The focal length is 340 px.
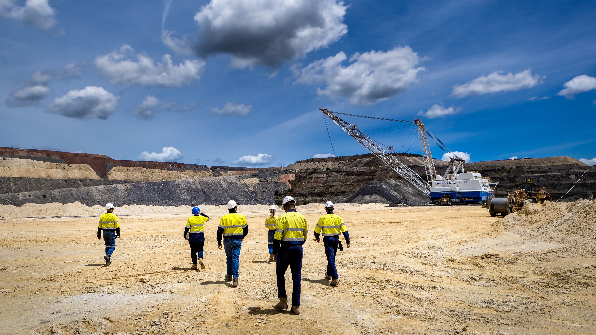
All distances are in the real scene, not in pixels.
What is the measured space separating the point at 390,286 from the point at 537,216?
39.5 feet

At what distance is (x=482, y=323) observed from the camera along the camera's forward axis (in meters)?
5.04

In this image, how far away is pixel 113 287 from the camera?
23.8 ft

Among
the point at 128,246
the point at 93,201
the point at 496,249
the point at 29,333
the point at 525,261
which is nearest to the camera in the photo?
the point at 29,333

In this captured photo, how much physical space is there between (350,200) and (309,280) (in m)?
46.1

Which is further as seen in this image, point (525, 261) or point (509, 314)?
point (525, 261)

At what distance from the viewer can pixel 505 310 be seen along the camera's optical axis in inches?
220

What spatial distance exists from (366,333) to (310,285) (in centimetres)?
274

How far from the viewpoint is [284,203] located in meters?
6.02

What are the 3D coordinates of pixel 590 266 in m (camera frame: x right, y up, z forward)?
(6.99, -2.39, 8.10)

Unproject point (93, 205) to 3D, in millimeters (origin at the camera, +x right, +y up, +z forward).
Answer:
(-27980, -5261, 45990)

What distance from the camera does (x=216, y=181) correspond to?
67651 mm

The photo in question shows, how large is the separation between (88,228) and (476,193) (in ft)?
139

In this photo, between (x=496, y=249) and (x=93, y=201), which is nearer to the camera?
(x=496, y=249)

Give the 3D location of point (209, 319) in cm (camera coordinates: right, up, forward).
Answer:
(-140, -241, 529)

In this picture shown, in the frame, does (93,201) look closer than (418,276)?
No

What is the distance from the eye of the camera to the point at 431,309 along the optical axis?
5753 millimetres

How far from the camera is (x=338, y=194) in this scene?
6443 cm

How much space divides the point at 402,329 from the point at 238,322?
245 centimetres

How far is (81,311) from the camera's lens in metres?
5.61

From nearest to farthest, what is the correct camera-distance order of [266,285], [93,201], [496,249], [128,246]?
[266,285] < [496,249] < [128,246] < [93,201]

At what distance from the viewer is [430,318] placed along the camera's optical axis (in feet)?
17.4

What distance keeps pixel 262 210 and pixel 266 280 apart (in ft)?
127
